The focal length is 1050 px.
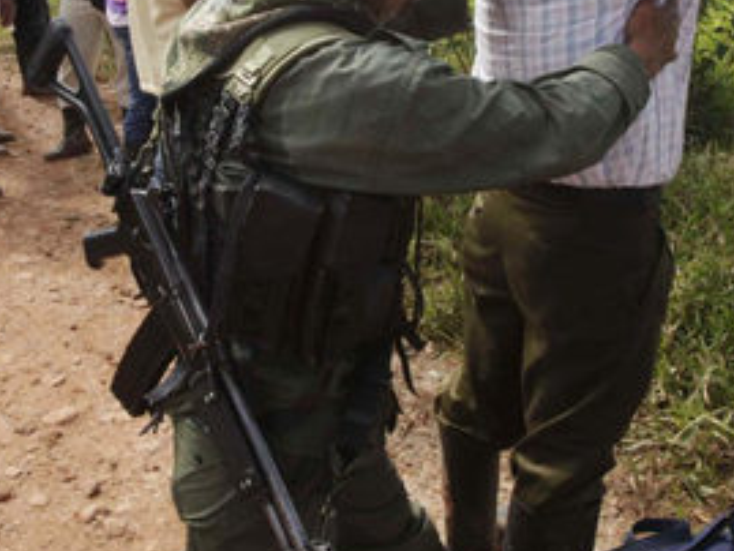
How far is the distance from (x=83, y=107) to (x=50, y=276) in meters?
2.61

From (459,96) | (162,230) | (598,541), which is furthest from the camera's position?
(598,541)

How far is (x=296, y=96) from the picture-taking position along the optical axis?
150 cm

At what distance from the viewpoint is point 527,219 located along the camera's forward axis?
6.56 ft

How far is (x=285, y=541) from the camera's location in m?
1.71

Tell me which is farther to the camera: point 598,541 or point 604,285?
point 598,541

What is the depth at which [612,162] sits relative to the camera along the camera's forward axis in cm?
193

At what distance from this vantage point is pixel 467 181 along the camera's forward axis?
1517 mm

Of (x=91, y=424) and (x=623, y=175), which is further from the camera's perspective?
(x=91, y=424)

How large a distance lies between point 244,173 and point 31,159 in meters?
4.65

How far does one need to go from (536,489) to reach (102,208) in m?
3.49

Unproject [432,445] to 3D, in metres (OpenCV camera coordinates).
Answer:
(0.20, 0.52, 3.23)

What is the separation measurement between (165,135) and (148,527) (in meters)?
1.48

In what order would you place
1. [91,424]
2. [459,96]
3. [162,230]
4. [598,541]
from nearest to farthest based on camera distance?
[459,96] → [162,230] → [598,541] → [91,424]

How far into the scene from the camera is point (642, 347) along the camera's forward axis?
6.79 feet

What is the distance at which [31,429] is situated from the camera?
11.0 ft

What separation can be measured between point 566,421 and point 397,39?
88 cm

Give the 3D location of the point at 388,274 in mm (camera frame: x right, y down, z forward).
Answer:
(35, -4, 1749)

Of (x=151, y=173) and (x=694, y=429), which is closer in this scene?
(x=151, y=173)

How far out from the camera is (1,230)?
4.89 metres

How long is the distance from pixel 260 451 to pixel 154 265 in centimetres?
38

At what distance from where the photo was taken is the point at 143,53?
3.74 m

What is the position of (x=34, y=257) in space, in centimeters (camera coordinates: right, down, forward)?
(-147, -8, 460)
